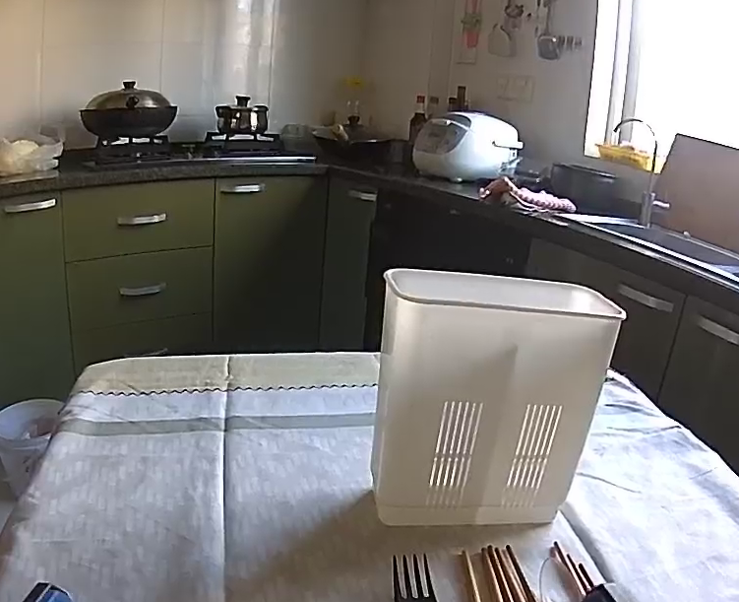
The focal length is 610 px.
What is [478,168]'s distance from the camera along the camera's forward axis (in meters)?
1.746

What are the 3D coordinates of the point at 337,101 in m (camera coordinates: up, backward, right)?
(0.865, -2.524, -0.126)

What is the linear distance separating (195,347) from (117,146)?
0.726 meters

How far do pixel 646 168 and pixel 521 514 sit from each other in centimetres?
151.4

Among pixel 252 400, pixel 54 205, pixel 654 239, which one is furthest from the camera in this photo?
pixel 54 205

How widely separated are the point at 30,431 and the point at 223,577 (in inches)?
55.55

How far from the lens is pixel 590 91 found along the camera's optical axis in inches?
69.01

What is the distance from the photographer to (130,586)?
296 millimetres

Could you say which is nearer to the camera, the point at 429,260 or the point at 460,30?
the point at 429,260

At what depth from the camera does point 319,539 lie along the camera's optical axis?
357 mm

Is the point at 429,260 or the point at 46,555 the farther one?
the point at 429,260

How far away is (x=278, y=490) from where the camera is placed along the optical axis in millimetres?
404

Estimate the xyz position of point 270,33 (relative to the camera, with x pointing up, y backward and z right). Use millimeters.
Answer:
(1104, -2277, -374)

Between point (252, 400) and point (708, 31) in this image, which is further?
point (708, 31)

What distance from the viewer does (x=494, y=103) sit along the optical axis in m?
2.074

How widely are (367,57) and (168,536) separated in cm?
248.5

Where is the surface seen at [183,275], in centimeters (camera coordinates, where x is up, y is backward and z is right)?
(9.1, -182.4, -57.1)

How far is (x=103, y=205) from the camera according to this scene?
1.620 meters

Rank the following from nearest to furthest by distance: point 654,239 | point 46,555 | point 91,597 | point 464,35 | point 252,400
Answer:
1. point 91,597
2. point 46,555
3. point 252,400
4. point 654,239
5. point 464,35

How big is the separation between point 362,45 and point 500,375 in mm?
2472

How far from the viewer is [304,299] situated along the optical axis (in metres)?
2.094

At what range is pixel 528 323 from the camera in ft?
1.099

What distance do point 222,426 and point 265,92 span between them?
83.00 inches
